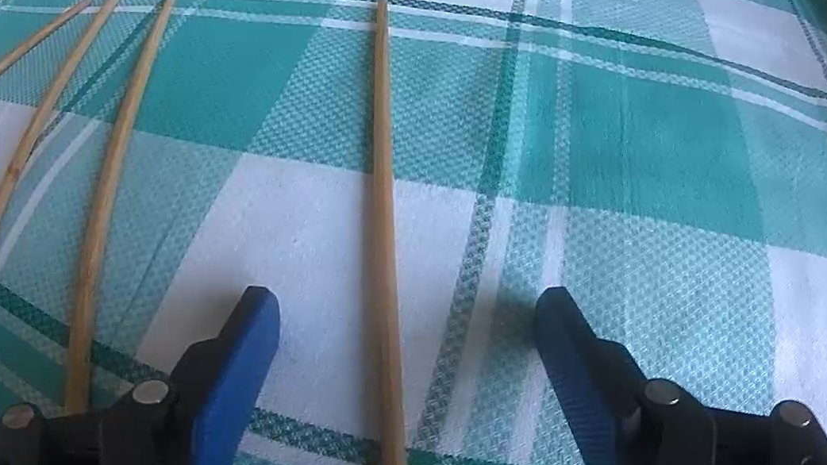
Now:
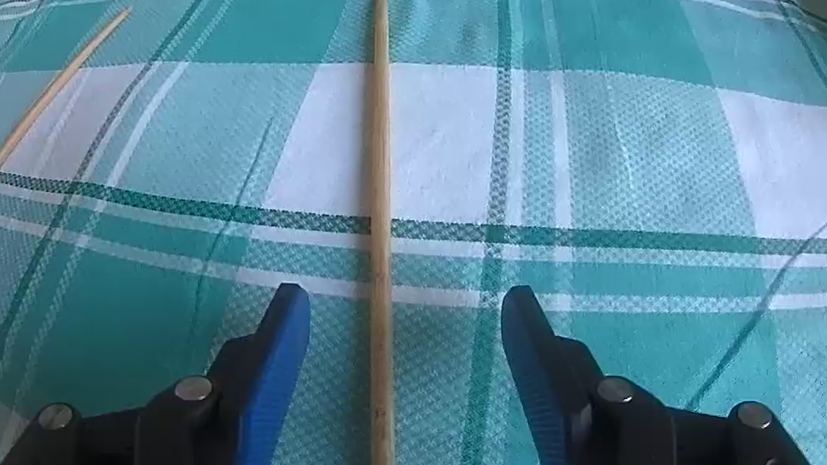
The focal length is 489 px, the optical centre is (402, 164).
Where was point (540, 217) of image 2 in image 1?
[490, 447]
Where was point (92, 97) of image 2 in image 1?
[1, 145]
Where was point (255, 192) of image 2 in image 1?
[131, 335]
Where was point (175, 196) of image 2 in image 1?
[49, 313]
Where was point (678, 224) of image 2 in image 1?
hidden
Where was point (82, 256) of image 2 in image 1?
out of view
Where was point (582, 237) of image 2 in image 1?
out of view
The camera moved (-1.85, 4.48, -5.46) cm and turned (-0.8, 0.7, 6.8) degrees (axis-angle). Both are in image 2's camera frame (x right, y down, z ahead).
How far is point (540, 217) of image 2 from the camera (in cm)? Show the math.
Same point in image 1: (490, 447)
Lens distortion: too large to triangulate
Depth by eye ≈ 15.5 cm
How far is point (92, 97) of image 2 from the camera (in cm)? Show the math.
Same point in image 1: (1, 145)
Lens distortion: too large to triangulate
Depth by eye ≈ 21.3 cm
